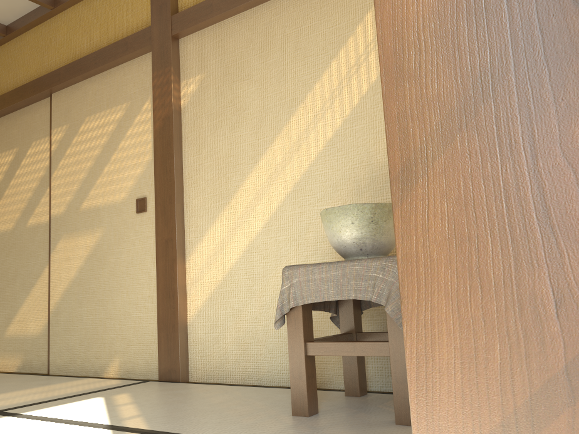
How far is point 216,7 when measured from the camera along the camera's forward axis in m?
3.45

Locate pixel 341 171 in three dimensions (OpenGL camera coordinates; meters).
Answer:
(0.27, 0.24, -2.93)

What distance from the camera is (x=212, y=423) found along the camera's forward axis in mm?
2149

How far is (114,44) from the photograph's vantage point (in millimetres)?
3995

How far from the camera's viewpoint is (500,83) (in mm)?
426

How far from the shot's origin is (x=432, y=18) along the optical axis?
1.51ft

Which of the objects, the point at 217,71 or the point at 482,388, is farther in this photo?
the point at 217,71

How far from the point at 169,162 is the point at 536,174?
3.31m

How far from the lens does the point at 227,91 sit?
3.43 meters

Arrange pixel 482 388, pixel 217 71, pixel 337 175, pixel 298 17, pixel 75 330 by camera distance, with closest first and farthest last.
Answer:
pixel 482 388 → pixel 337 175 → pixel 298 17 → pixel 217 71 → pixel 75 330

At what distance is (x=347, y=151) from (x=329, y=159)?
0.11m

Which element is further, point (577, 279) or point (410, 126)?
point (410, 126)

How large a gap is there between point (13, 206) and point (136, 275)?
5.67ft

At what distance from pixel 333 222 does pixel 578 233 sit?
6.20ft

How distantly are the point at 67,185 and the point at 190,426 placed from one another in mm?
2755

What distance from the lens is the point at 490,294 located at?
16.4 inches

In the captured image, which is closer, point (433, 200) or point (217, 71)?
point (433, 200)

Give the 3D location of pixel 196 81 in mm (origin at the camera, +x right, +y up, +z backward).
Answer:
(-604, 883, -3590)

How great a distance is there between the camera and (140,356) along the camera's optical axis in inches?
144

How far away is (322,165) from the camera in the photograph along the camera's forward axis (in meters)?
3.00

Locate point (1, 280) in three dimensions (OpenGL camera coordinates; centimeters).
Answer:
(-247, -54, -474)

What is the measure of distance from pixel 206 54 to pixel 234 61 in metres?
0.25

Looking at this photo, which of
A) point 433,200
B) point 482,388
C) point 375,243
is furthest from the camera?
point 375,243
